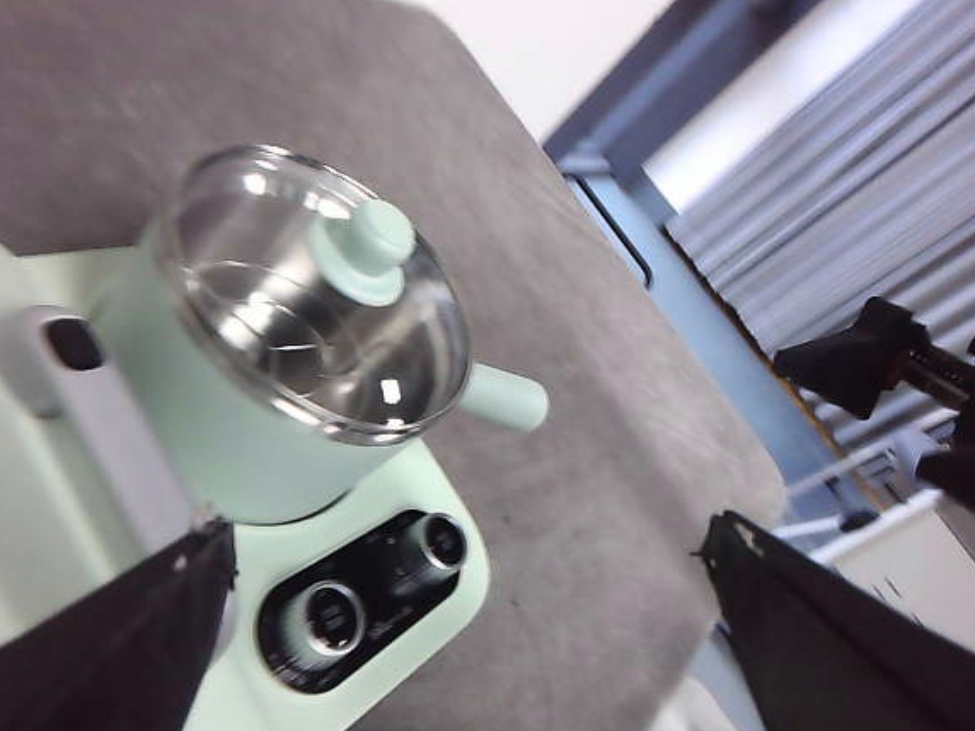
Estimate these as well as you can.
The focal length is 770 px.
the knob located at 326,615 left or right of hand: left
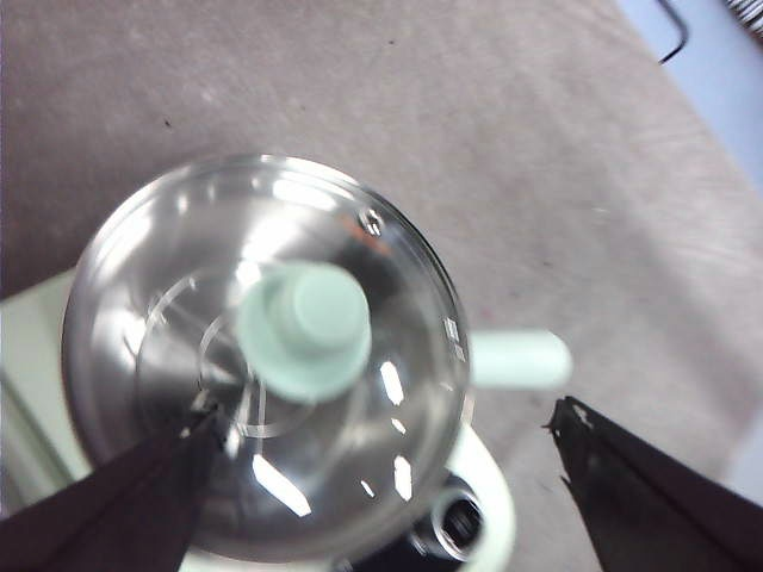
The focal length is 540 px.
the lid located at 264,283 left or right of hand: left
